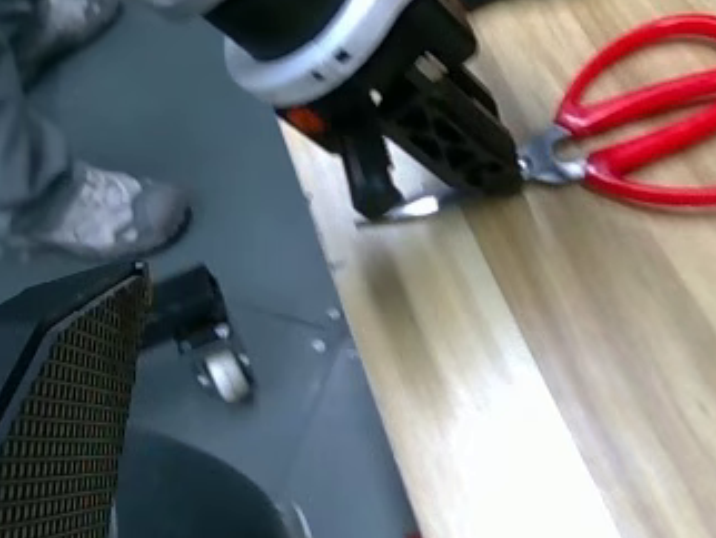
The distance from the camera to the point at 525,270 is 0.312 meters.
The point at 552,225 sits 0.319 meters from the camera.
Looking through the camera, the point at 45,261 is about 1.225 meters away.
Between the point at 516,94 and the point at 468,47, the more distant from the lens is the point at 516,94.
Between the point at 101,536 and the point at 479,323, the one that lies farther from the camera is the point at 479,323.
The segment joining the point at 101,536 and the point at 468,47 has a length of 0.209 meters.
